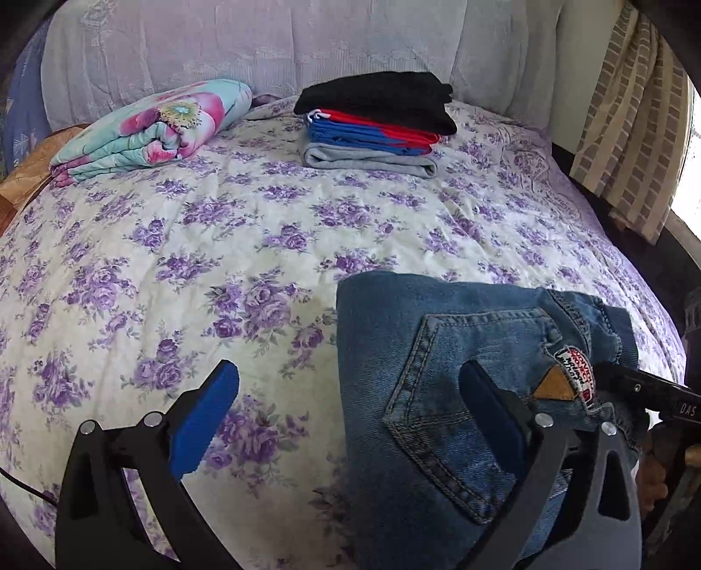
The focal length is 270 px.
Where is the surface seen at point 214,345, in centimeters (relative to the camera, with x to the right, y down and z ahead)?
(-8.8, 3.8, 16.0)

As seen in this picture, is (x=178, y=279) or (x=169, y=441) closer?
(x=169, y=441)

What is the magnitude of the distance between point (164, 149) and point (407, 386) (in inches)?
19.77

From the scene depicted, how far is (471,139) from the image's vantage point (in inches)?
22.83

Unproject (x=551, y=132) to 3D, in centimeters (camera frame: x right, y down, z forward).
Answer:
(74.6, -57.1, 64.5)

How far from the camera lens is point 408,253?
252 mm

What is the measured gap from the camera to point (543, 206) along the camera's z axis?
0.486 m

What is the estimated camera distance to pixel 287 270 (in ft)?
0.724

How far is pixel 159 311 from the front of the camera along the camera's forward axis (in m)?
0.169

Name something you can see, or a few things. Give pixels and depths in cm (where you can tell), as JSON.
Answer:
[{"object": "curtain", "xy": [630, 132]}, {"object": "folded floral blanket", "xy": [148, 132], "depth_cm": 31.1}, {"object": "lavender-covered headboard", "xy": [280, 39]}, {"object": "flowered bedspread", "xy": [245, 245], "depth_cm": 23.8}]

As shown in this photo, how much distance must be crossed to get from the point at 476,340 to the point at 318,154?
1.240ft

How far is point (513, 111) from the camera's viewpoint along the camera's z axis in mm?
652

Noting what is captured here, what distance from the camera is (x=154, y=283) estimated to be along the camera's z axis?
18.6cm

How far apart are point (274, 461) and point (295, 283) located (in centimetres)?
13.3

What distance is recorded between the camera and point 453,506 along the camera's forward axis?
0.221ft

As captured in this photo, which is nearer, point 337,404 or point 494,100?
point 337,404

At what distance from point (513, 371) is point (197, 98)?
628mm

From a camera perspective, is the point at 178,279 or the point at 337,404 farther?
the point at 178,279
